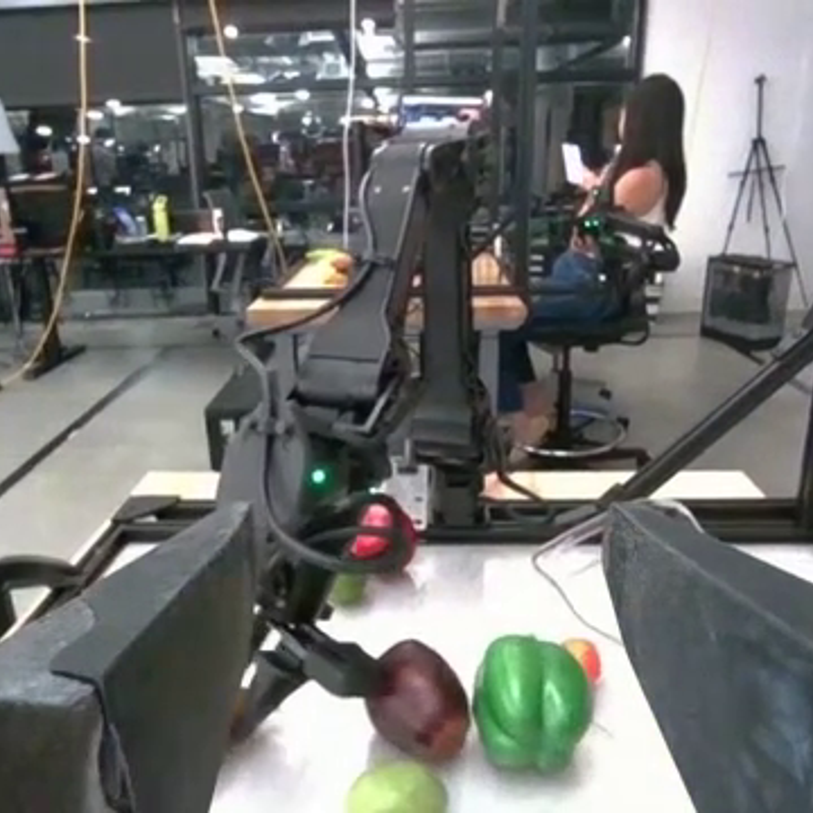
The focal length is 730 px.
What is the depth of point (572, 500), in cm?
81.8
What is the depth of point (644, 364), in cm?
412.0
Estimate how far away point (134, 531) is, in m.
0.787
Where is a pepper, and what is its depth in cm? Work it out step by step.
Pixel: (534, 692)
Edge pixels: (532, 637), (532, 768)
Size in pixels = 768 − 637 = 131 px
Physical size ≈ 8.1 cm
Distance from the camera = focal length × physical size ÷ size in pixels = 730 × 8.1 ÷ 131 = 45.1 cm
